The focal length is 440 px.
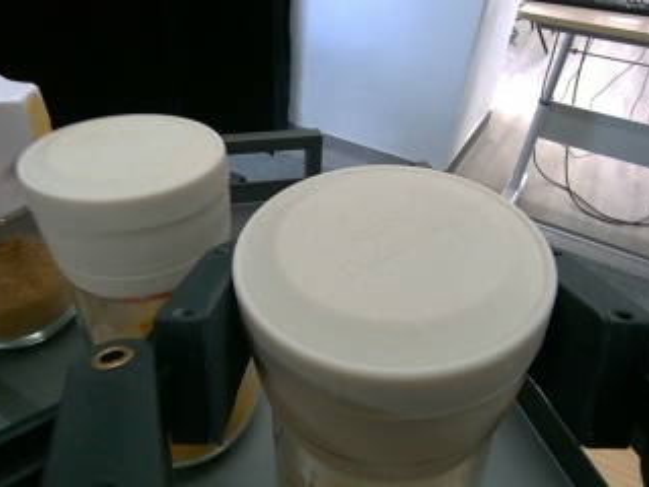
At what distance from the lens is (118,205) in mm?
114

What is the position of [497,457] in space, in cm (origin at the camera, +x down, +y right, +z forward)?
(10.0, 8.2, 20.3)

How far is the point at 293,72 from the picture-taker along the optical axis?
5.916ft

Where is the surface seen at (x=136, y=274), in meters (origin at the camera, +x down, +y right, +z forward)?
(0.009, -0.053, 0.128)

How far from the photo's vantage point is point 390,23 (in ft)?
4.93

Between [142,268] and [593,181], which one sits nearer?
[142,268]

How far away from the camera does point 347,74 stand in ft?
5.54

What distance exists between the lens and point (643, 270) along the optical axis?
1.46 m

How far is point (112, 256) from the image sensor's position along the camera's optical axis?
0.12 meters

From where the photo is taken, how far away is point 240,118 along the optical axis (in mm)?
1506

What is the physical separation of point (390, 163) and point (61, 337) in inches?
64.22

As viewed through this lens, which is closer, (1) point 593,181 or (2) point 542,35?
(1) point 593,181

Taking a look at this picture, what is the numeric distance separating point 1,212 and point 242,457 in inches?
5.85

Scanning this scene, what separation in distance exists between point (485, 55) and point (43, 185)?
5.870 feet

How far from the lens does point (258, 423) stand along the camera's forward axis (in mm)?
211

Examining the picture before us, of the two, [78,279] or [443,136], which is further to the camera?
[443,136]

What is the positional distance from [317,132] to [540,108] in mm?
1464

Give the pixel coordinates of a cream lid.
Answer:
(394, 270)
